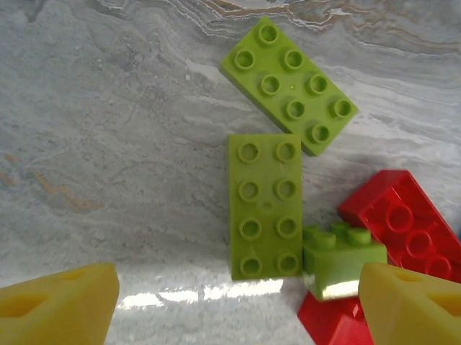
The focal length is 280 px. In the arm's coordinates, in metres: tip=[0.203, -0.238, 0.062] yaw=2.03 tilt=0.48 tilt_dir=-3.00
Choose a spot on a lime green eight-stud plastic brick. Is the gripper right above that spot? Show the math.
Lime green eight-stud plastic brick: at (264, 205)
Where the gripper would land: (227, 256)
Error right in the image ≈ 0.016 m
Error up in the image ≈ 0.021 m
Image right, in the arm's axes = (cos(yaw), sin(yaw)) = (cos(2.03), sin(2.03)) = (-0.443, 0.896)
Image up, in the arm's axes = (-sin(yaw), cos(yaw)) = (-0.896, -0.443)
Move = error right × image right + error up × image up = 0.016 × (-0.443, 0.896) + 0.021 × (-0.896, -0.443) = (-0.026, 0.005) m
New position = tip + move = (0.203, -0.238) + (-0.026, 0.005) = (0.177, -0.233) m
Distance to move = √((-0.026)² + 0.005²) = 0.026 m
Lined up (within 0.02 m)? 0.026 ≥ 0.02, so no
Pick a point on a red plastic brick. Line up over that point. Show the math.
Red plastic brick: at (401, 223)
Where the gripper would land: (227, 256)
Error right in the image ≈ 0.080 m
Error up in the image ≈ 0.012 m
Image right, in the arm's axes = (cos(yaw), sin(yaw)) = (cos(2.03), sin(2.03)) = (-0.443, 0.896)
Image up, in the arm's axes = (-sin(yaw), cos(yaw)) = (-0.896, -0.443)
Move = error right × image right + error up × image up = 0.080 × (-0.443, 0.896) + 0.012 × (-0.896, -0.443) = (-0.046, 0.066) m
New position = tip + move = (0.203, -0.238) + (-0.046, 0.066) = (0.157, -0.172) m
Distance to move = √((-0.046)² + 0.066²) = 0.080 m
Lined up already (within 0.02 m)? 0.080 ≥ 0.02, so no
